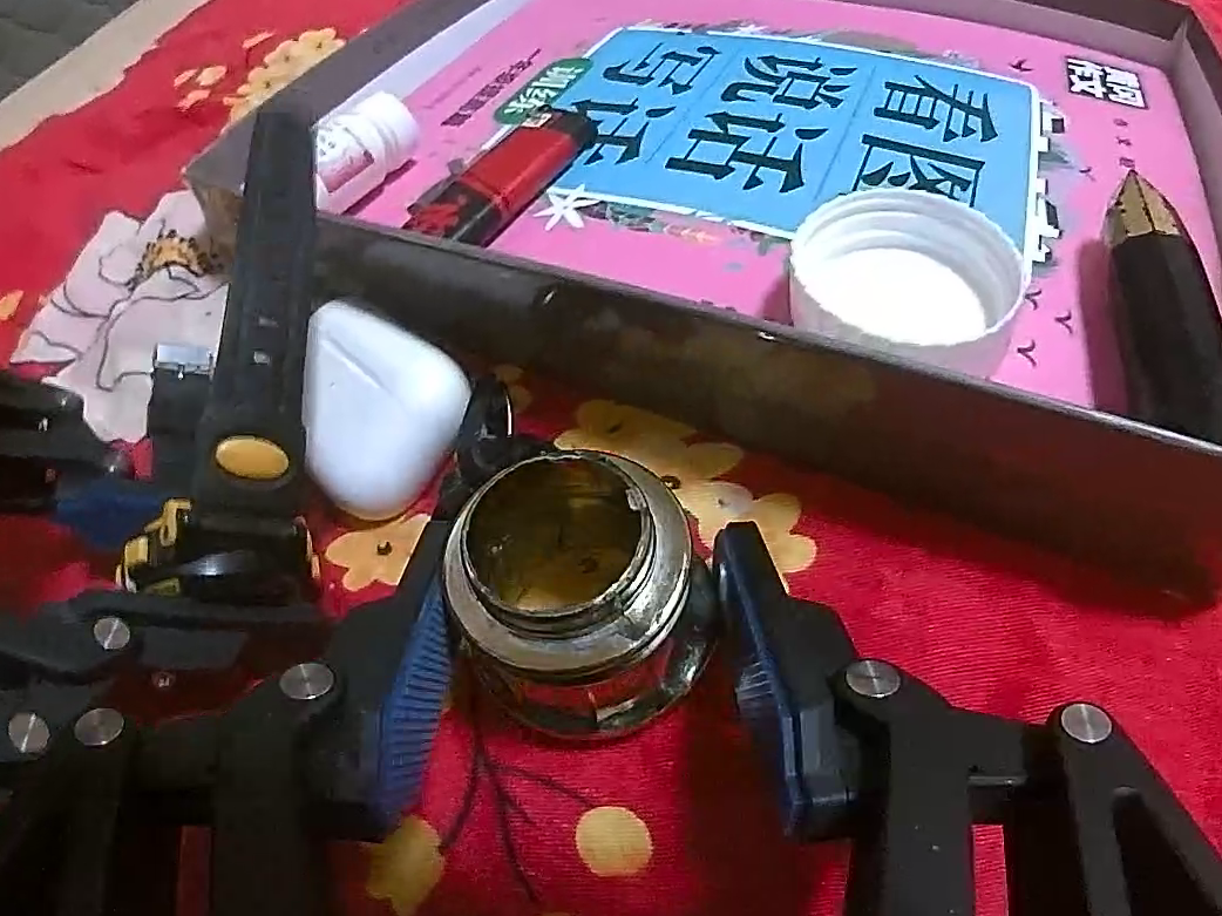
Is the shiny metal fitting near 606,664's width under 6 centimetres? (Y/N)
Y
Say the depth of the shiny metal fitting near 606,664. No need to be exact.
9 centimetres
How far off is the white cap near 912,277 from whoever took this picture? No need to be exact.
15 centimetres
